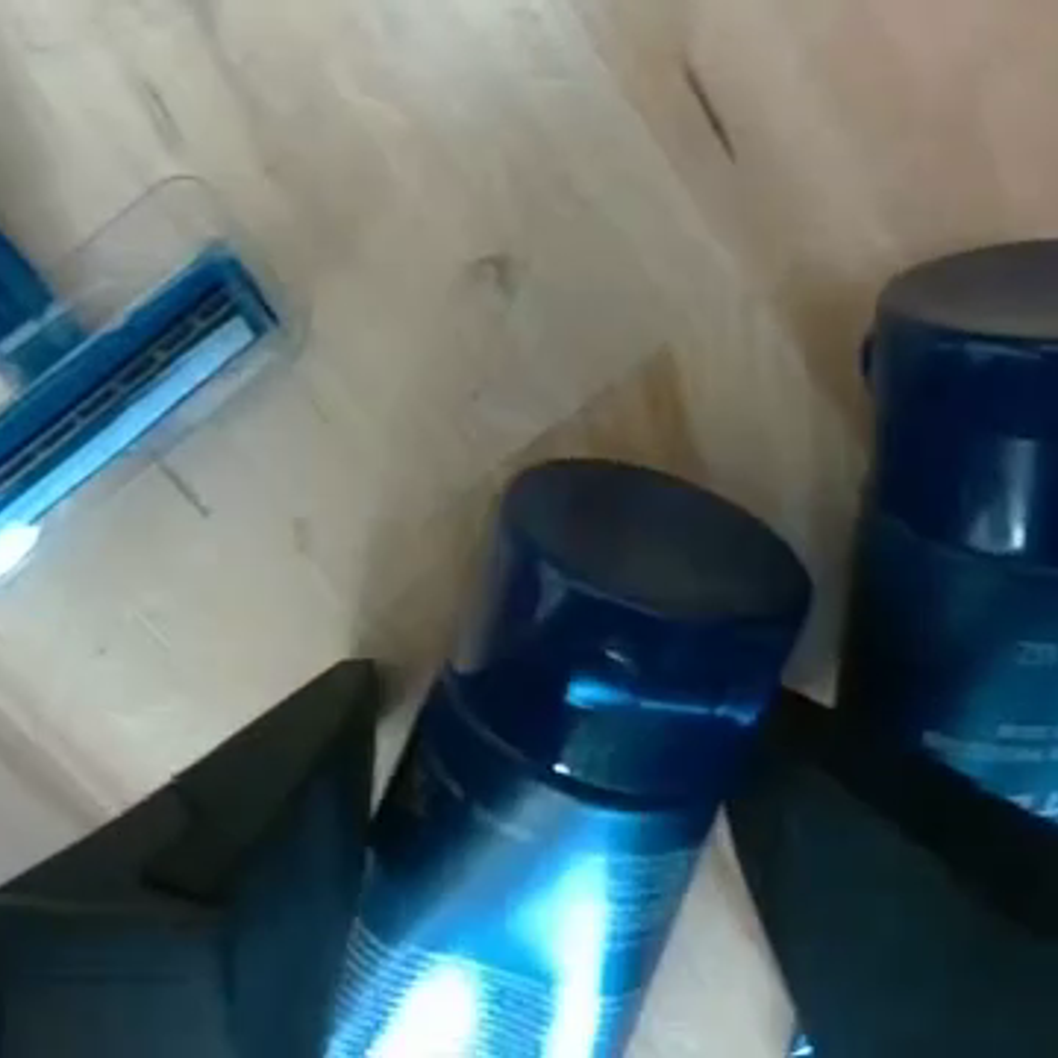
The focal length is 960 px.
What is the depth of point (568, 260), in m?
0.088
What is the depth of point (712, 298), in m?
0.088
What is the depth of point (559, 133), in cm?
8.4
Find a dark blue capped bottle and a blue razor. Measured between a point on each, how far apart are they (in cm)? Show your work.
Dark blue capped bottle: at (645, 633), depth ≈ 7.3 cm
Blue razor: at (42, 442), depth ≈ 7.9 cm
Offset in the image plane ≈ 5.1 cm
Depth offset = 7.9 - 7.3 = 0.6 cm
Straight-line distance = √(offset in the image plane² + depth offset²) = √(5.1² + 0.6²) = 5.1 cm
